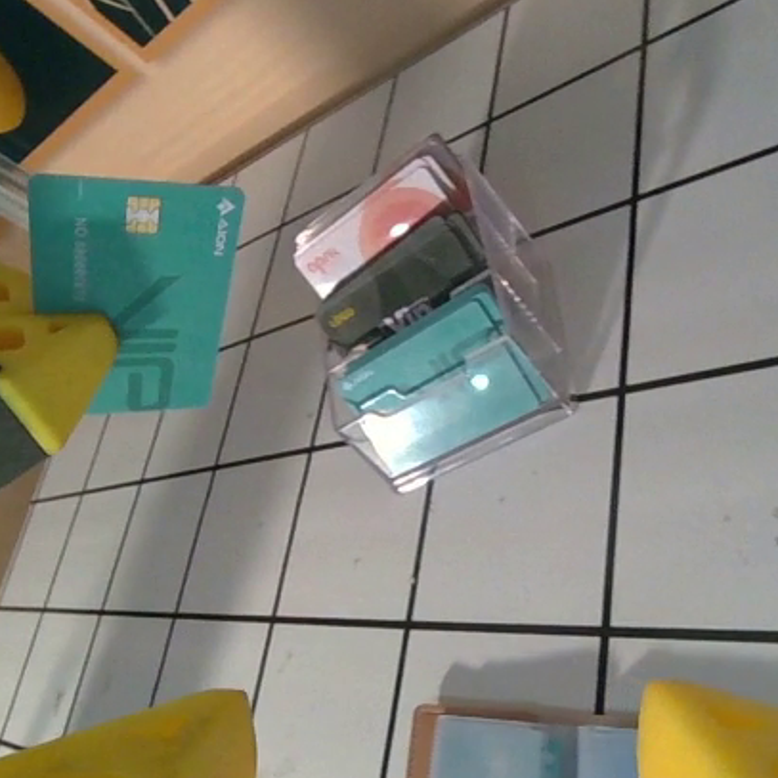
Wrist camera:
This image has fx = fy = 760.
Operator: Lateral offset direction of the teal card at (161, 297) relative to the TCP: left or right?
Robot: Left
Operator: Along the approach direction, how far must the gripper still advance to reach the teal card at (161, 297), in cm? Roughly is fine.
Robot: 15 cm
